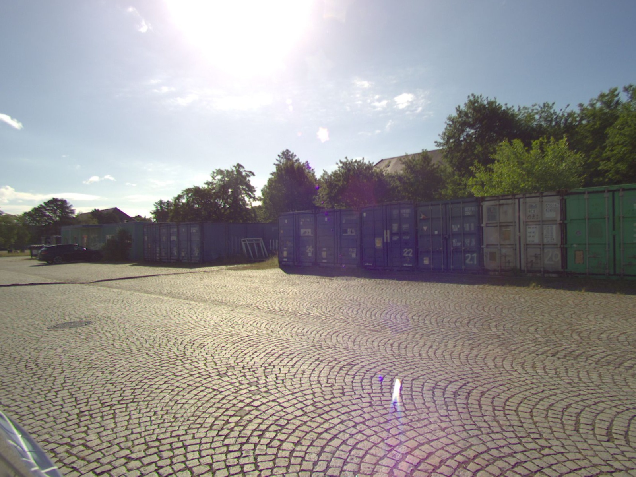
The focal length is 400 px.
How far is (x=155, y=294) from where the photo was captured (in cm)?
1200

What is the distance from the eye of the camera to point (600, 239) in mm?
10884

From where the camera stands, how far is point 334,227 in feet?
56.8

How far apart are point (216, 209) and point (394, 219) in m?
52.6

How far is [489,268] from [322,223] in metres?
7.46

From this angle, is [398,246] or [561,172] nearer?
[398,246]

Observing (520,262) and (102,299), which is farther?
(520,262)

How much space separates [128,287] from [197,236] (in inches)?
428

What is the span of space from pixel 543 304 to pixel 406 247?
756 cm

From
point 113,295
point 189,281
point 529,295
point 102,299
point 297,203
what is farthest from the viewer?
point 297,203

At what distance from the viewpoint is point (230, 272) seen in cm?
1795

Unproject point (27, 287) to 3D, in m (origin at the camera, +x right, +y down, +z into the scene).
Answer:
(-10.40, 1.70, 14.59)

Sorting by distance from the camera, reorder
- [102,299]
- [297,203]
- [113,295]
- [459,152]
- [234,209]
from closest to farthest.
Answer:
[102,299] < [113,295] < [459,152] < [297,203] < [234,209]

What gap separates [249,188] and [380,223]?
165ft

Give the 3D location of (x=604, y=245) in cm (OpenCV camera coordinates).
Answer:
(802, 19, 1082)

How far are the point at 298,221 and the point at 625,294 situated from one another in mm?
13022

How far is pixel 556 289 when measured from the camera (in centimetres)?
929

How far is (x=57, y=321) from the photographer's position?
7601mm

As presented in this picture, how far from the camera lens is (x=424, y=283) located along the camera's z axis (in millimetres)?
11398

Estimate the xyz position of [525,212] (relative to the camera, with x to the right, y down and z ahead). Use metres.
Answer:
(6.48, -0.80, 12.14)

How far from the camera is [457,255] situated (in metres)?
13.7

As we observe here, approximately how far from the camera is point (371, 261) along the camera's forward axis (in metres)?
16.1

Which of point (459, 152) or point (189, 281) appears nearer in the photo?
point (189, 281)
